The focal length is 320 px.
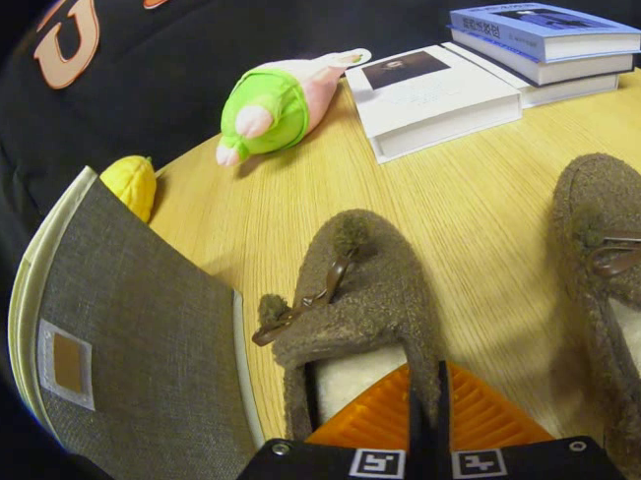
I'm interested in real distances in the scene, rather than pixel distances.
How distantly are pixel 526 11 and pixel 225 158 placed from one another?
46.1 cm

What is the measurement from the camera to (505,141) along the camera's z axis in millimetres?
249

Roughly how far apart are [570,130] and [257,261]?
331mm

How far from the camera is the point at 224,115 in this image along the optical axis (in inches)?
13.79

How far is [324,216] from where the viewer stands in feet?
0.955

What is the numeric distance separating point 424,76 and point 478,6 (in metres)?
0.389

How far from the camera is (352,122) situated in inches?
15.02

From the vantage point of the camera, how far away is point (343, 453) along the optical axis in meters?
0.069

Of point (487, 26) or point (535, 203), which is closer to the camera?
point (535, 203)

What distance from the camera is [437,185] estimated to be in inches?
9.95

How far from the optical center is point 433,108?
275 mm

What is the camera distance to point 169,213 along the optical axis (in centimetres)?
46.3

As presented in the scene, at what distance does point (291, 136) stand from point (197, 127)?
0.433 meters

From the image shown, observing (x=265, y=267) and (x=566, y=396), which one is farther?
(x=265, y=267)

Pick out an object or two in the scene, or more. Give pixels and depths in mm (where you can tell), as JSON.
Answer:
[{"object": "grey woven-fabric storage box", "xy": [138, 347]}, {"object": "white hardcover book", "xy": [432, 101], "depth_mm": 285}, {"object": "light wooden table", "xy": [482, 191], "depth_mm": 227}]

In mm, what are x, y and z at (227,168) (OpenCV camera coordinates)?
(-144, -116, 460)

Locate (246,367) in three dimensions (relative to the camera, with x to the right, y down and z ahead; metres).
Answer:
(-0.064, 0.109, 0.228)
